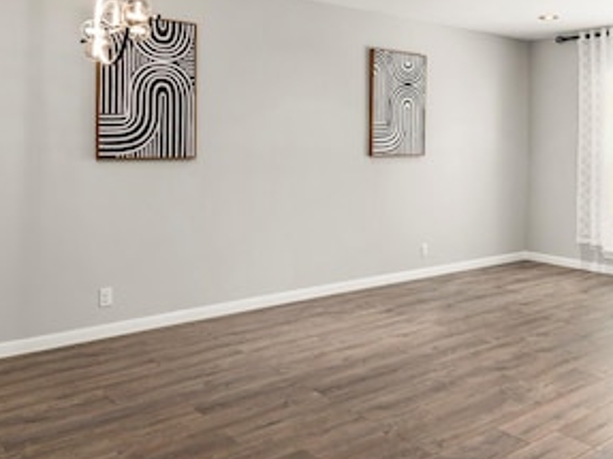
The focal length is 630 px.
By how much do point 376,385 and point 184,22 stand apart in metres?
2.85

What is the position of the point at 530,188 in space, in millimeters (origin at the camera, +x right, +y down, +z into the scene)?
(2575, -461, 6903)

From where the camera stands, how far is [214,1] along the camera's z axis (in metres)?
4.67

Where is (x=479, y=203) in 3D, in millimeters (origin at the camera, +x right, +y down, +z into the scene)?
(1862, -278, 6544)

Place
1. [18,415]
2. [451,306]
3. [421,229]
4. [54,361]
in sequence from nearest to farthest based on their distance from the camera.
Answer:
1. [18,415]
2. [54,361]
3. [451,306]
4. [421,229]

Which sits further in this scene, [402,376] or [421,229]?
[421,229]

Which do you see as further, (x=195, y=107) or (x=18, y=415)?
(x=195, y=107)

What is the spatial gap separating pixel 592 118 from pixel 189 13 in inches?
158

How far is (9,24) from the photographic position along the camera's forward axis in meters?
4.05

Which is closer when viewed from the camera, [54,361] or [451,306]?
[54,361]

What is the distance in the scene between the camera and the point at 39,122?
13.8 ft

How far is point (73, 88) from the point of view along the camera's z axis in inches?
169

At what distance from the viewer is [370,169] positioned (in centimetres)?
567

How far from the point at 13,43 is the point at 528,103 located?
510cm

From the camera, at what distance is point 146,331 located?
469cm

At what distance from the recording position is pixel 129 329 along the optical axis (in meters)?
4.67

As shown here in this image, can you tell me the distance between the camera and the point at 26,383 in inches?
151

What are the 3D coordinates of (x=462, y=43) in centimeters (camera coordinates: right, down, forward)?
(161, -192, 614)

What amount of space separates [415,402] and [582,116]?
4.06m

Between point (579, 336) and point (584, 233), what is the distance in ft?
7.61

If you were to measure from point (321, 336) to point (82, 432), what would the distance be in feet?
5.56

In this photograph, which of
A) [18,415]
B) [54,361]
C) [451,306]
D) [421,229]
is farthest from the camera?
[421,229]

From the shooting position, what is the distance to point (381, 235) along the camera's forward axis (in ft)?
19.1
